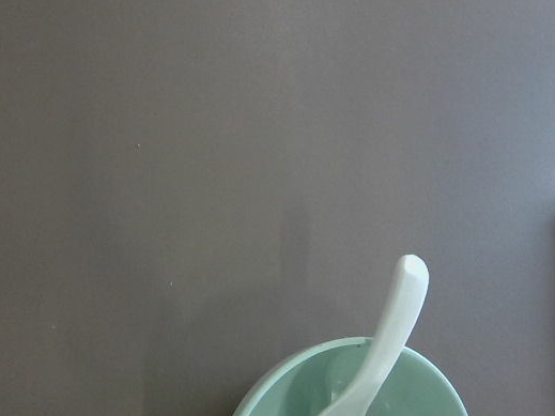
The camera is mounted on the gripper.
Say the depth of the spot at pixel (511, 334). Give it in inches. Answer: 13.1 in, roughly.
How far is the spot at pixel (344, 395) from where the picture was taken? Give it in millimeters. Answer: Roughly 213 mm.
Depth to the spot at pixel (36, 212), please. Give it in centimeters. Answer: The camera is 24.8 cm from the spot at pixel (36, 212).
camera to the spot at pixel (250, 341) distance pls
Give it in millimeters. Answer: It's 272 mm away.
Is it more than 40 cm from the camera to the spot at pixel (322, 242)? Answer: no
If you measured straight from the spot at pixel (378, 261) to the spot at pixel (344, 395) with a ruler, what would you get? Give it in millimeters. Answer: About 111 mm, straight-line.
